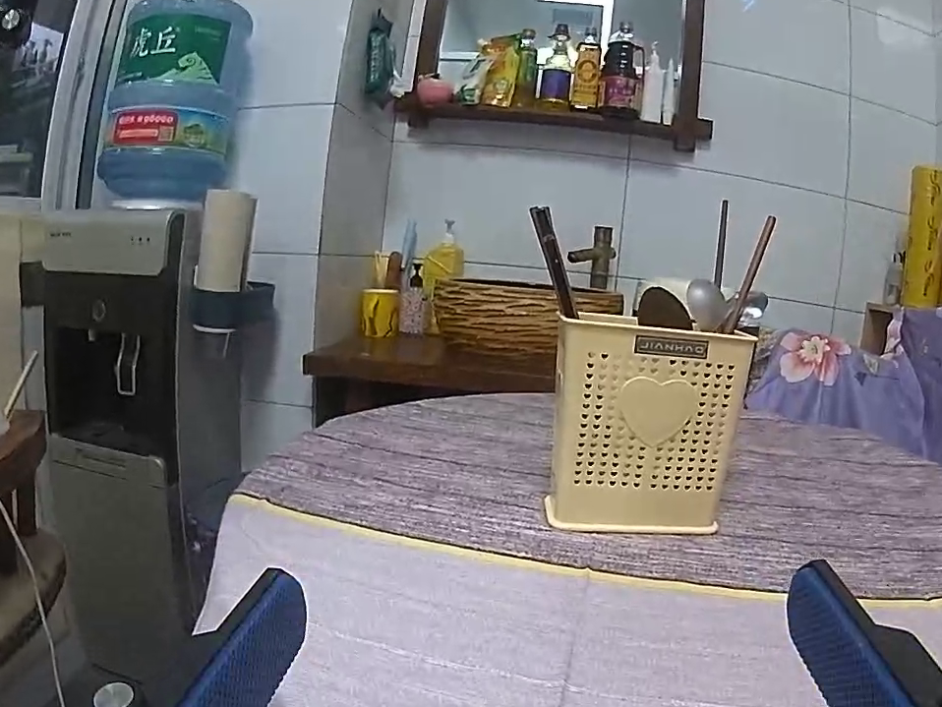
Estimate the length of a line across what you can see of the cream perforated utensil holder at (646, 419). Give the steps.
True size ~ 13.5 cm
Edges: (554, 418), (733, 441)
Size in pixels = sqrt((733 - 554)**2 + (441 - 418)**2) = 180 px
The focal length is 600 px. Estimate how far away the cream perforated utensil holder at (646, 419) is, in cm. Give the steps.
Distance = focal length * true size / size in pixels = 600 * 13.5 / 180 = 45.0 cm
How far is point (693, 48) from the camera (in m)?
1.300
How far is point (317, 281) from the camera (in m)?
1.076
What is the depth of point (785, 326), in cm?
147.8
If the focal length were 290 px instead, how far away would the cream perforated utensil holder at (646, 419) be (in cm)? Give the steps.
Distance = focal length * true size / size in pixels = 290 * 13.5 / 180 = 21.8 cm
